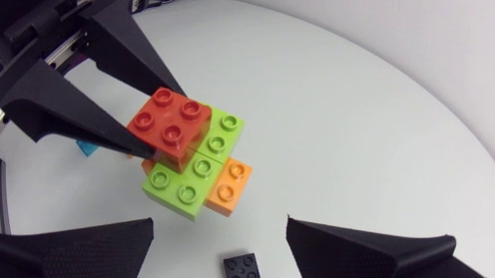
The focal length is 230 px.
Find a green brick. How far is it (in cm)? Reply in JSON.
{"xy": [179, 190], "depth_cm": 10.4}
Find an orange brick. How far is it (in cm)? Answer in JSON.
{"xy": [222, 200], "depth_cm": 11.7}
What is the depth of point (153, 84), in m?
0.12
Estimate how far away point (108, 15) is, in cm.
9.1
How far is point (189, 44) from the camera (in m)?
0.48
